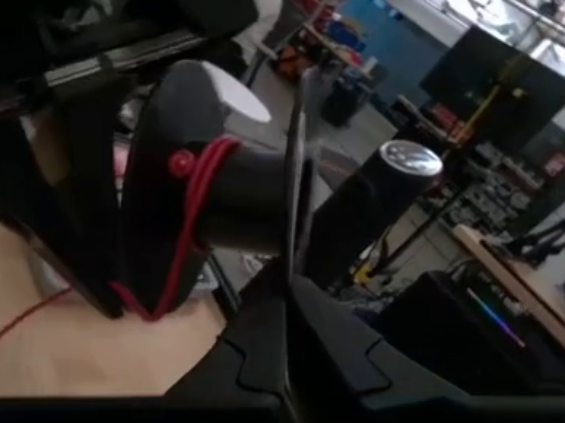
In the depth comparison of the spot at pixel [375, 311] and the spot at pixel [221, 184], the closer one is the spot at pixel [221, 184].
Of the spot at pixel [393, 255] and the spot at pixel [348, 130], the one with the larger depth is the spot at pixel [348, 130].
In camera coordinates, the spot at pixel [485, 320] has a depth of 2.01 m.
